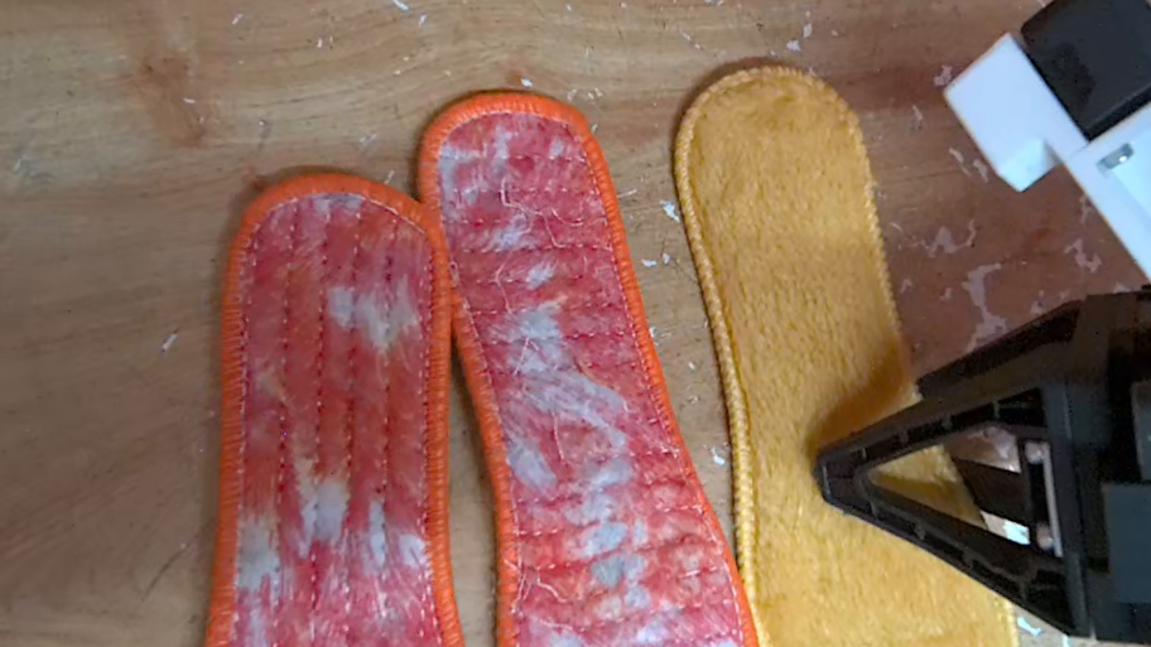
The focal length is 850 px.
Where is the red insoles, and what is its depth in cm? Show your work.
Position in the image: (601, 506)
Edges: (499, 571), (724, 537)
Span in pixels = sqrt((724 - 499)**2 + (571 - 537)**2) = 228 px
Physical span ~ 6.6 cm
Distance from the camera = focal length * physical span / span in pixels = 850 * 6.6 / 228 = 24.6 cm
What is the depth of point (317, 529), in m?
0.217
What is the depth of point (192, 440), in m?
0.215
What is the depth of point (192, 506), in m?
0.213
